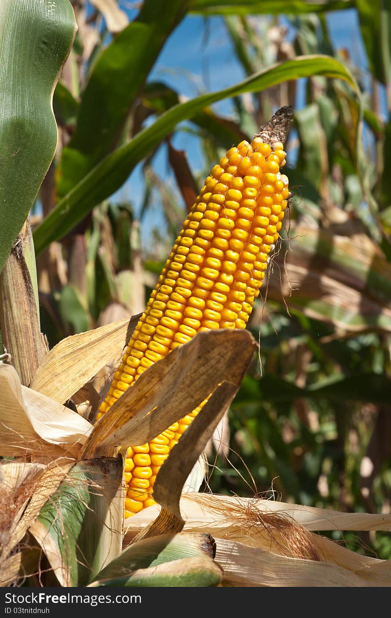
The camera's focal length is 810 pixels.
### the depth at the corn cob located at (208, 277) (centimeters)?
36.5 cm from the camera.

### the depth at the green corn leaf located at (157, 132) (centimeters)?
52.4 cm from the camera.

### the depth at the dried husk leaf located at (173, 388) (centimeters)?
31.3 cm from the camera.

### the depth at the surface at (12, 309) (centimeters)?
36.8 cm from the camera.

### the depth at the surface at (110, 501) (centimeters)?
33.0 cm from the camera.

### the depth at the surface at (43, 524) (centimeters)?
32.0 cm from the camera.

